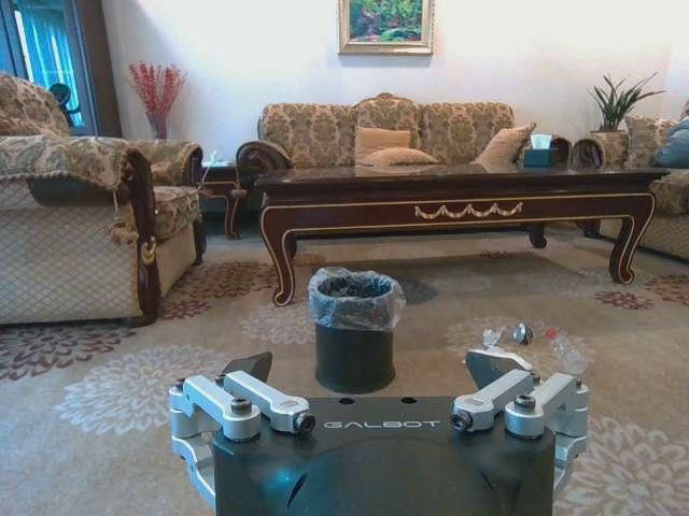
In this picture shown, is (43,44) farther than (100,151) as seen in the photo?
Yes

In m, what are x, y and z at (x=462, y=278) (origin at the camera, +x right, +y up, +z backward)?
(0.555, -0.073, -2.037)

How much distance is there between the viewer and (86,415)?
40.98 inches

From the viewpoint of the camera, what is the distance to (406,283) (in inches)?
78.59

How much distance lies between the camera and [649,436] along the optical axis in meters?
0.925

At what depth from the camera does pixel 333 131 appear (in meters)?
3.348

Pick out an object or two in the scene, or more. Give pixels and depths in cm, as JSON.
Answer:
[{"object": "bin", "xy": [354, 328], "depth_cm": 106.8}, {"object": "trash", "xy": [528, 337], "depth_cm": 134.3}]

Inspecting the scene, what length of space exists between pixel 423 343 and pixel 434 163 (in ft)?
5.987

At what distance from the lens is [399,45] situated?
352.7 centimetres

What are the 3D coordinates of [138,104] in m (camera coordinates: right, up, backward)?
(-1.694, 1.295, -3.424)

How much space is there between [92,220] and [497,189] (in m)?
1.506

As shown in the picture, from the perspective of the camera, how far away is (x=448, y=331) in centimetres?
147.8

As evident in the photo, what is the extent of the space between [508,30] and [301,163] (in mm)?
2129

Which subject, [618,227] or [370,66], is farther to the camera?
[370,66]

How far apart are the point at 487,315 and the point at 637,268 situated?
1104 mm

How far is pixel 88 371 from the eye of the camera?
125.0 centimetres

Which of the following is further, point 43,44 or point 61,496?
point 43,44

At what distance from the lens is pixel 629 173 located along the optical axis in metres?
1.720
